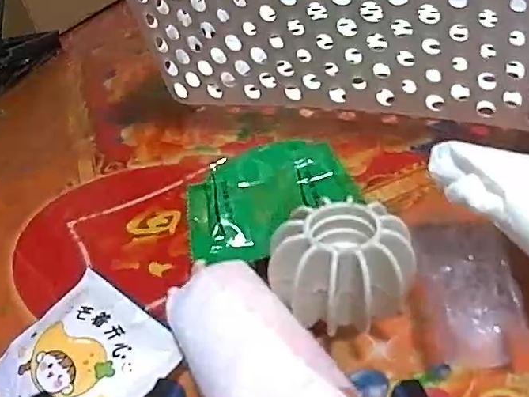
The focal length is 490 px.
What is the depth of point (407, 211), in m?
0.188
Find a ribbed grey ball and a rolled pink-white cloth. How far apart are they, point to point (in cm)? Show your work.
Ribbed grey ball: at (341, 263), depth ≈ 13.0 cm
Rolled pink-white cloth: at (266, 378), depth ≈ 11.7 cm
Offset in the image plane ≈ 3.4 cm
Depth offset = 13.0 - 11.7 = 1.3 cm
Distance = √(offset in the image plane² + depth offset²) = √(3.4² + 1.3²) = 3.6 cm
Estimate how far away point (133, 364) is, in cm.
15.1
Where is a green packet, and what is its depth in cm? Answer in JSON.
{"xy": [266, 200], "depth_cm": 18.6}
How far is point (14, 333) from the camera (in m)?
0.184
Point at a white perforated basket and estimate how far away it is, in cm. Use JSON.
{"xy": [404, 14], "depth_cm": 16.8}
